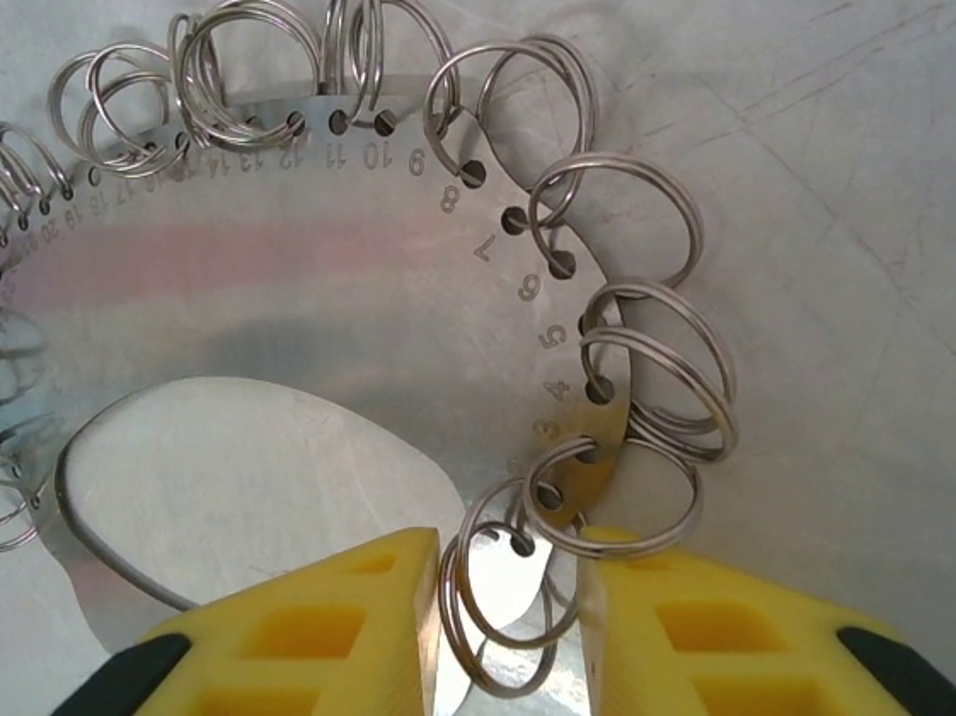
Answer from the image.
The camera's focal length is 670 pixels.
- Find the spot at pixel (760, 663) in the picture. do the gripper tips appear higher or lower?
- Higher
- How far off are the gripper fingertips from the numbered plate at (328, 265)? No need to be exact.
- Approximately 2 inches
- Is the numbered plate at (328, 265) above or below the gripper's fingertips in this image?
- Above
